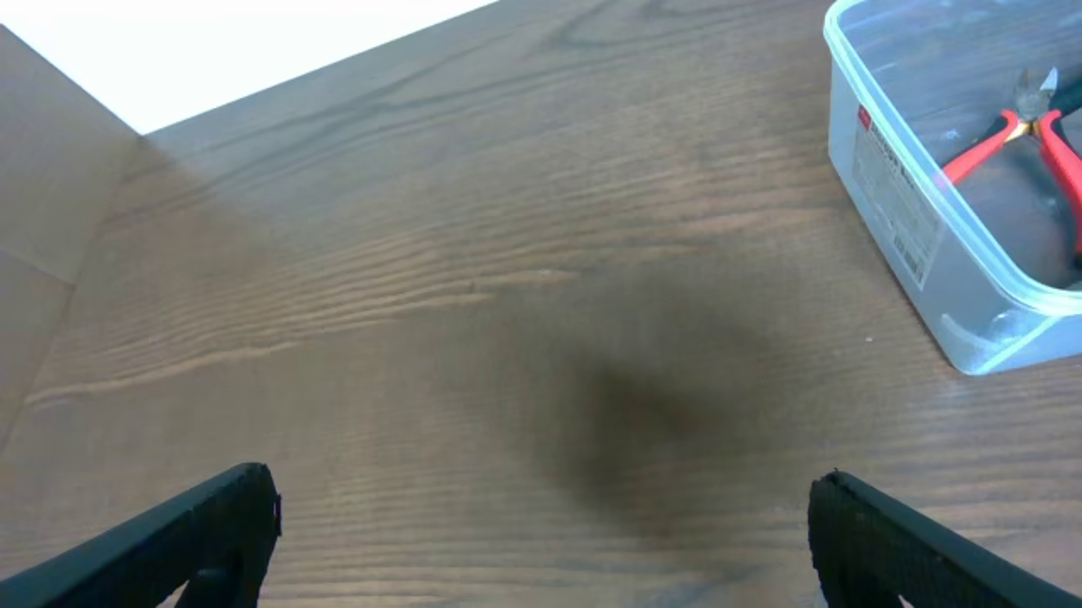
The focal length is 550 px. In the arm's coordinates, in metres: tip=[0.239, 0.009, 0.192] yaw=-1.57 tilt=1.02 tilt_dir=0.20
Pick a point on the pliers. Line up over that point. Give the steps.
Pliers: pixel (1045, 103)
Spot straight below the gripper: (670, 579)
Offset right in the image ≈ 0.216 m
Offset up in the image ≈ 0.213 m
Image right, in the arm's axes = (cos(yaw), sin(yaw)) = (cos(-1.57), sin(-1.57)) = (0.001, -1.000)
Image up, in the arm's axes = (-sin(yaw), cos(yaw)) = (1.000, 0.001)
Move = offset right × image right + offset up × image up = 0.216 × (0.001, -1.000) + 0.213 × (1.000, 0.001) = (0.213, -0.216) m
Goal = tip + move = (0.239, 0.009) + (0.213, -0.216) = (0.452, -0.207) m
Length of the move = √(0.213² + (-0.216)²) = 0.303 m
Lined up before the move (within 0.02 m)? 0.303 ≥ 0.02, so no
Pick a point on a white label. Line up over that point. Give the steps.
White label: pixel (910, 220)
Spot straight below the gripper: (670, 579)
Offset right in the image ≈ 0.128 m
Offset up in the image ≈ 0.139 m
Image right, in the arm's axes = (cos(yaw), sin(yaw)) = (cos(-1.57), sin(-1.57)) = (0.001, -1.000)
Image up, in the arm's axes = (-sin(yaw), cos(yaw)) = (1.000, 0.001)
Move = offset right × image right + offset up × image up = 0.128 × (0.001, -1.000) + 0.139 × (1.000, 0.001) = (0.139, -0.128) m
Goal = tip + move = (0.239, 0.009) + (0.139, -0.128) = (0.378, -0.119) m
Length of the move = √(0.139² + (-0.128)²) = 0.189 m
Lined up before the move (within 0.02 m)? 0.189 ≥ 0.02, so no
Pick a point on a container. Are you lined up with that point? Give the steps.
Container: pixel (934, 56)
Spot straight below the gripper: (670, 579)
Offset right in the image ≈ 0.181 m
Offset up in the image ≈ 0.262 m
Image right, in the arm's axes = (cos(yaw), sin(yaw)) = (cos(-1.57), sin(-1.57)) = (0.001, -1.000)
Image up, in the arm's axes = (-sin(yaw), cos(yaw)) = (1.000, 0.001)
Move = offset right × image right + offset up × image up = 0.181 × (0.001, -1.000) + 0.262 × (1.000, 0.001) = (0.262, -0.181) m
Goal = tip + move = (0.239, 0.009) + (0.262, -0.181) = (0.501, -0.172) m
Length of the move = √(0.262² + (-0.181)²) = 0.318 m
Lined up (within 0.02 m)? 0.318 ≥ 0.02, so no
